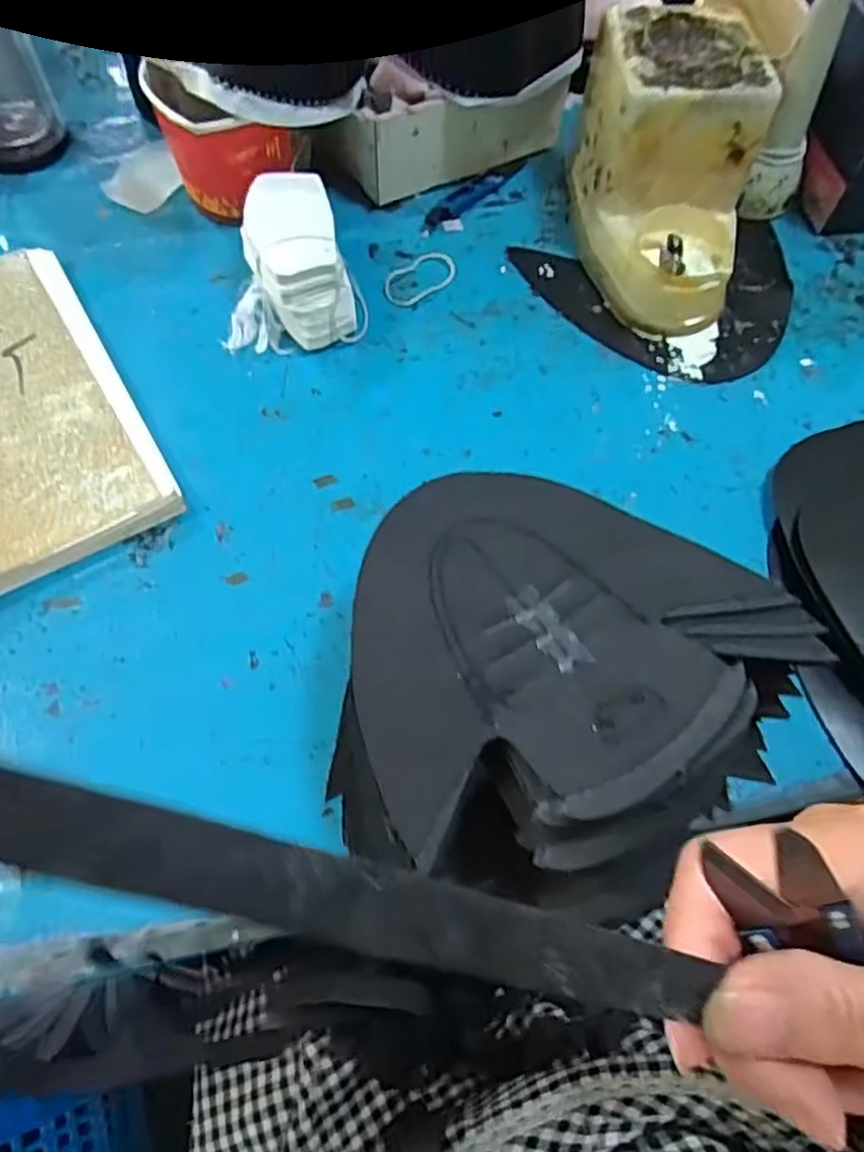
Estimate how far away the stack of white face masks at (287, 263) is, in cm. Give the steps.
Edge pixels: (304, 172), (304, 352)
True size: about 12.2 cm
Apparent size = 352 - 172 = 180 px
Focal length: about 670 px
Distance from the camera = focal length * true size / apparent size = 670 * 12.2 / 180 = 45.4 cm
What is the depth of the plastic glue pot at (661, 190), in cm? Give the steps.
Edge pixels: (703, 9), (625, 326)
True size: about 22.6 cm
Apparent size = sqrt((703 - 625)^2 + (326 - 9)^2) = 326 px
Distance from the camera = focal length * true size / apparent size = 670 * 22.6 / 326 = 46.4 cm
